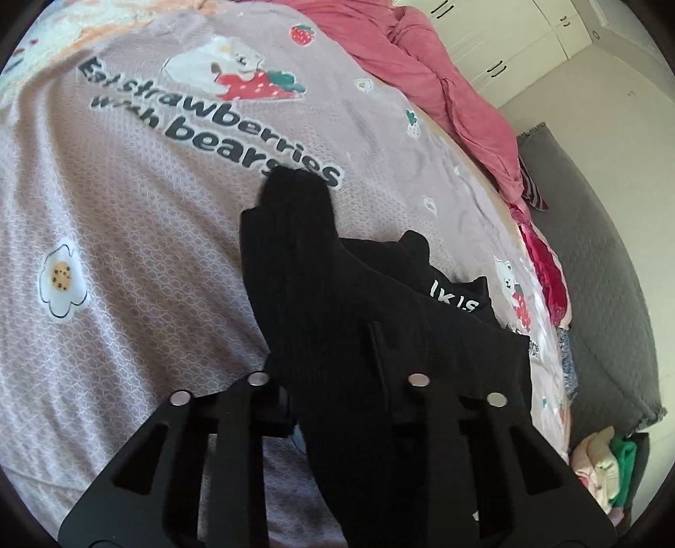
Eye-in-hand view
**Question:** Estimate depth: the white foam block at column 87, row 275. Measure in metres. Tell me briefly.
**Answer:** There isn't a white foam block in this view.

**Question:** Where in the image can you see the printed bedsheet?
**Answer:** column 148, row 211

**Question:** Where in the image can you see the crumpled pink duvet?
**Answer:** column 422, row 63

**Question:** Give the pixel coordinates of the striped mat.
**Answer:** I don't see a striped mat.

